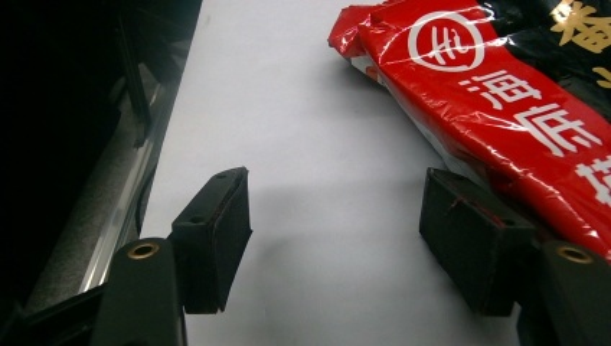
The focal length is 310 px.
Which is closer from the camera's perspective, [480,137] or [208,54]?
[480,137]

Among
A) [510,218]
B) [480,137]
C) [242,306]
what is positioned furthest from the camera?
[242,306]

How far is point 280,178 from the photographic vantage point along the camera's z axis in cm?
13.4

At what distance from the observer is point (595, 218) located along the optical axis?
7.0cm

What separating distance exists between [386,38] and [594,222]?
0.083m

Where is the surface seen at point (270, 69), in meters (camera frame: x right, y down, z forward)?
(-0.020, -0.057, 0.173)

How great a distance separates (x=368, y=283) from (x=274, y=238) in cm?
3.8

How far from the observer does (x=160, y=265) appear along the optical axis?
6.1cm

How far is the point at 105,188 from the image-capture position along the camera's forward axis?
1018 mm

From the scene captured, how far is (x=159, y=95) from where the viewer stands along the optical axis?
4.044 ft

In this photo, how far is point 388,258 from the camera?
0.351 ft

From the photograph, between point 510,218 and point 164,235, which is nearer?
point 510,218

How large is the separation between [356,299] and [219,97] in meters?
0.124

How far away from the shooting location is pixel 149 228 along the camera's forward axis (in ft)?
0.432

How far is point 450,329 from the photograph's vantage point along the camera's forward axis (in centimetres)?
9.3

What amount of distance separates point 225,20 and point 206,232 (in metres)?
0.189

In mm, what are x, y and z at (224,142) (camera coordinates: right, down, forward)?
(-40, -15, 151)
